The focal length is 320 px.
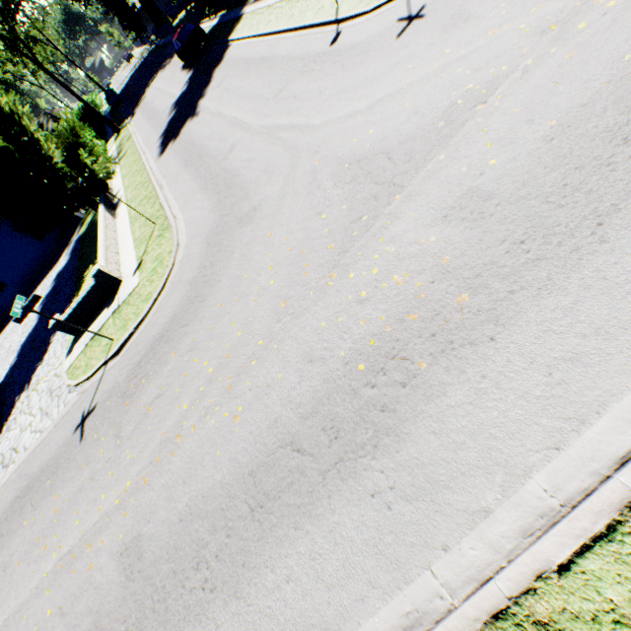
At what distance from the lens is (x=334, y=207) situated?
6.43m

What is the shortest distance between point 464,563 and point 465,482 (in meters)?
0.69

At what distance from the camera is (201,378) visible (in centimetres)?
652

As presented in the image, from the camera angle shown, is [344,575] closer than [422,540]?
No

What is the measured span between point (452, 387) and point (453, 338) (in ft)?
2.04

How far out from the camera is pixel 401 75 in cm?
708

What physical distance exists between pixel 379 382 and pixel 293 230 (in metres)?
4.07

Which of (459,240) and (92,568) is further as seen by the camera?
(92,568)

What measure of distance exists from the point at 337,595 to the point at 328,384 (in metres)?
2.40

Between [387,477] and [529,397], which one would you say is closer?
[529,397]

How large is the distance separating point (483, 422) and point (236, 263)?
20.3 feet

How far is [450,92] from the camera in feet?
19.4

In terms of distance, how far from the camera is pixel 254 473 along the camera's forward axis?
4777 millimetres

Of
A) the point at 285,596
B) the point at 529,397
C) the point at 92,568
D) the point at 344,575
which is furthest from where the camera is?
the point at 92,568

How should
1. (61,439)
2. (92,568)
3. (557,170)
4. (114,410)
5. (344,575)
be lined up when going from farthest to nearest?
(61,439) → (114,410) → (92,568) → (557,170) → (344,575)

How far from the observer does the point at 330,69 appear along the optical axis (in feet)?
30.7

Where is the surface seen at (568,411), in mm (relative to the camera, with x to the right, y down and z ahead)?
(2430, 924, 3031)

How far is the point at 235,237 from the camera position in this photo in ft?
27.3

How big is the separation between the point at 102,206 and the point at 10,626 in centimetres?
1627

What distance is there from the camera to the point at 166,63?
3422cm

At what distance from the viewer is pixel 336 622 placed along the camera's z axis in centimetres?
338

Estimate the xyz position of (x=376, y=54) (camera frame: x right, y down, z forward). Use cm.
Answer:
(157, -675, 816)

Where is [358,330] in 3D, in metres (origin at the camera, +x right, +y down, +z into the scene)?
(0.65, 0.23, 4.81)
